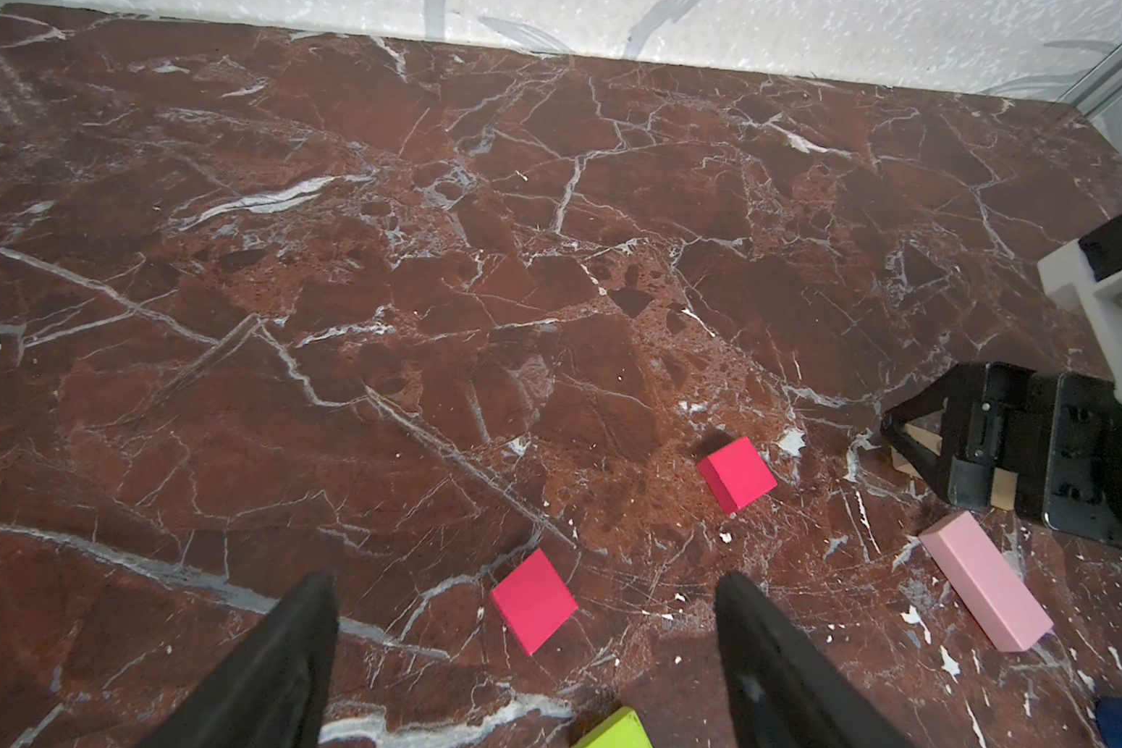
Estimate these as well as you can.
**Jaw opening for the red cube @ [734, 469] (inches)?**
1.3 inches.

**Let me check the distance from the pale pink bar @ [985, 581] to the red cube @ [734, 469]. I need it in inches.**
5.8 inches.

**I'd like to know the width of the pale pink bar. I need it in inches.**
1.3 inches.

